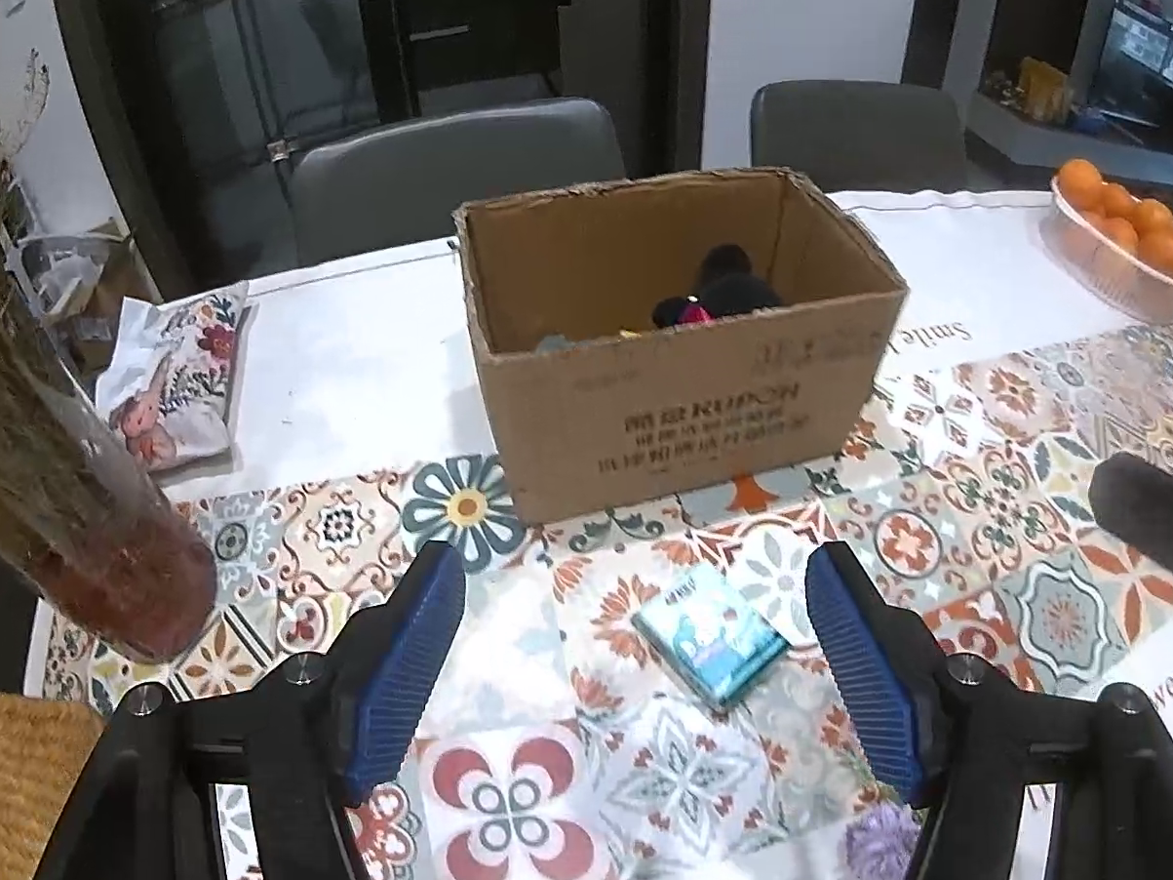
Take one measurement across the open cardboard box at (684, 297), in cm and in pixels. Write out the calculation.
True span ≈ 20.7 cm
Edge pixels: (659, 176), (724, 482)
Span in the image = sqrt((724 - 659)^2 + (482 - 176)^2) = 313 px
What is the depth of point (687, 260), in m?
0.43
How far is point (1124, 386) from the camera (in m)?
0.46
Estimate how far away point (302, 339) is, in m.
0.50
